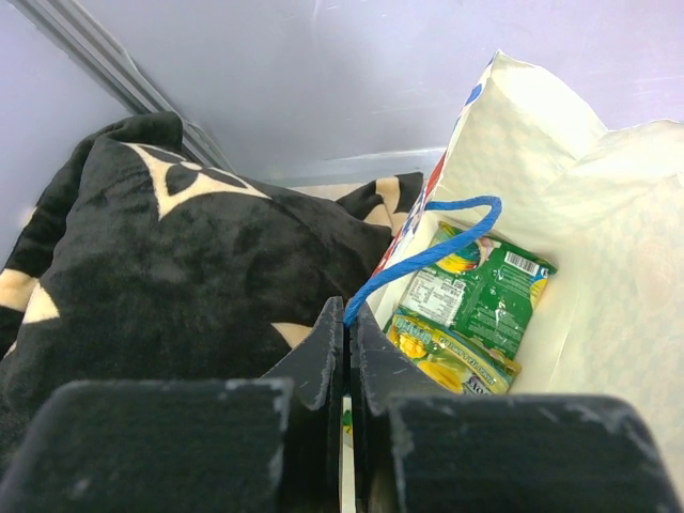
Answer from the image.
**Question:** Would the centre of the photo get closer to the green packet at pixel column 486, row 294 if the green packet at pixel column 486, row 294 were nudged slightly rightward?
**Answer:** no

**Question:** If every pixel's y were replaced by height minus y, which side would the green packet at pixel column 486, row 294 land on, left or right?
**Answer:** right

